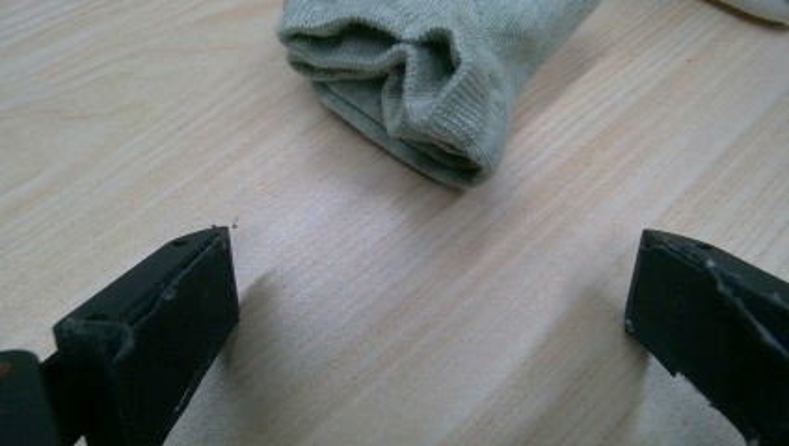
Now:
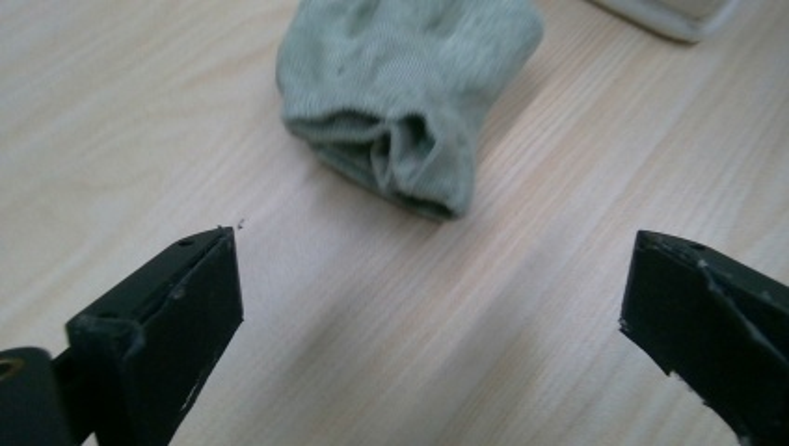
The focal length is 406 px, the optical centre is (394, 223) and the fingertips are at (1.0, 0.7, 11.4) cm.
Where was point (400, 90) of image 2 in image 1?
[424, 10]
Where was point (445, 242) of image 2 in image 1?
[463, 217]
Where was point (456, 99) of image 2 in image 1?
[494, 41]
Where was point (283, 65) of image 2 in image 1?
out of view
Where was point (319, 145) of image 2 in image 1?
[324, 86]
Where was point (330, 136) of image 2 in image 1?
[334, 59]
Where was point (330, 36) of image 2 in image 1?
out of view
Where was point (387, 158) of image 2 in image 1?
[401, 94]
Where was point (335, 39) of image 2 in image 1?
out of view
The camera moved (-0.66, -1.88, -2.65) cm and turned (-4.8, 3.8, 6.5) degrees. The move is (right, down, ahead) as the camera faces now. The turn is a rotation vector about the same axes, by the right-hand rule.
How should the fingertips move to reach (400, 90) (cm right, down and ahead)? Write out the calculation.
Match in image 1: (424, 10)
Lens distortion: small
Without the rotation = (424, 10) rotated by (4.8, -3.8, -6.5) degrees = (370, -36)
Parallax in y = -36 - 90 = -126 px
Pixels from centre = -36 - 223 = -259 px
Depth = (focal length × move down - pixels from centre × move ahead) / parallax = (406 × (-1.88) - (-259) × (-2.65)) / (-126) = (-763.28 - 686.35) / (-126) = -1449.63 / (-126) = 11.5 cm
Right of the camera = (x - centre x) × depth / focal length = (400 - 394) × 11.5 / 406 = 0.2 cm
Down from the camera = (y - centre y) × depth / focal length = (90 - 223) × 11.5 / 406 = -3.8 cm
Offset = (right, down, depth) - fingertips = (0.2, -3.8, 11.5) - (1.0, 0.7, 11.4) = (-0.8, -4.5, 0.1) cm
Would the fingertips close on that exact spot? no
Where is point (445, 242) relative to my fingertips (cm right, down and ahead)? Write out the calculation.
Match in image 1: (463, 217)
Lens distortion: small
Without the rotation = (463, 217) rotated by (4.8, -3.8, -6.5) degrees = (433, 177)
Parallax in y = 177 - 242 = -65 px
Pixels from centre = 177 - 223 = -46 px
Depth = (focal length × move down - pixels from centre × move ahead) / parallax = (406 × (-1.88) - (-46) × (-2.65)) / (-65) = (-763.28 - 121.9) / (-65) = -885.18 / (-65) = 13.6 cm
Right of the camera = (x - centre x) × depth / focal length = (445 - 394) × 13.6 / 406 = 1.7 cm
Down from the camera = (y - centre y) × depth / focal length = (242 - 223) × 13.6 / 406 = 0.6 cm
Offset = (right, down, depth) - fingertips = (1.7, 0.6, 13.6) - (1.0, 0.7, 11.4) = (0.7, -0.1, 2.2) cm
Would the fingertips close on that exact spot? no
